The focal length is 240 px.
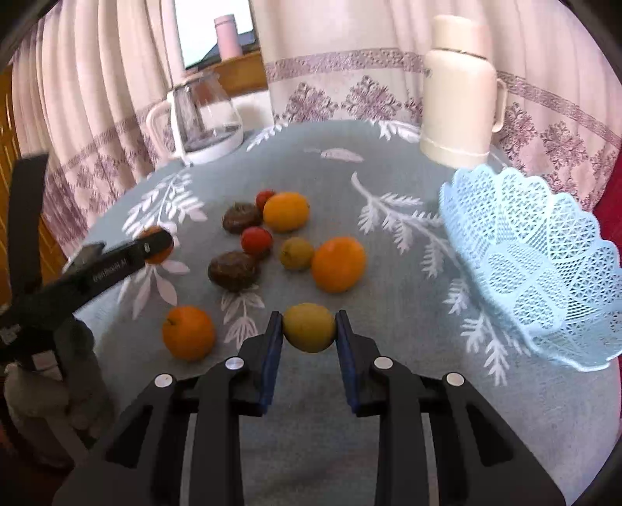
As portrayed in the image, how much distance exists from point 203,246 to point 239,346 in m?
0.13

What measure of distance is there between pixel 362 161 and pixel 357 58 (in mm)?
332

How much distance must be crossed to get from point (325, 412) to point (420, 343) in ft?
0.24

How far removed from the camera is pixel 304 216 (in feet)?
0.74

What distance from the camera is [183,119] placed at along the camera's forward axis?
1.254 ft

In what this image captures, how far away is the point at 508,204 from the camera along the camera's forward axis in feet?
0.61

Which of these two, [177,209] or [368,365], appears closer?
[368,365]

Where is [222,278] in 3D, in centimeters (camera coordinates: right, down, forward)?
(-6.5, 1.7, 17.3)

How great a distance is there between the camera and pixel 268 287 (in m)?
0.19

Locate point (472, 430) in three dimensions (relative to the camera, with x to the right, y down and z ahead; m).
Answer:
(0.045, 0.048, 0.041)

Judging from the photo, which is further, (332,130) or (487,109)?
(332,130)

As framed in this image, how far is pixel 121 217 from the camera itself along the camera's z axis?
0.33 meters

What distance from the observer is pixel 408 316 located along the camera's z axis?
152mm

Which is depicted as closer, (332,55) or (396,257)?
(396,257)

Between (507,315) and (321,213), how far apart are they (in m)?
0.20

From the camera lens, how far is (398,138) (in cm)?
39.0

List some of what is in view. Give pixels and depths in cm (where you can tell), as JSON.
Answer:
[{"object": "small yellow-green fruit", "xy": [309, 327], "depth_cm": 10.7}, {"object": "pale blue lattice basket", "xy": [544, 272]}]

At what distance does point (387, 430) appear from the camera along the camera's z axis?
1.90 inches
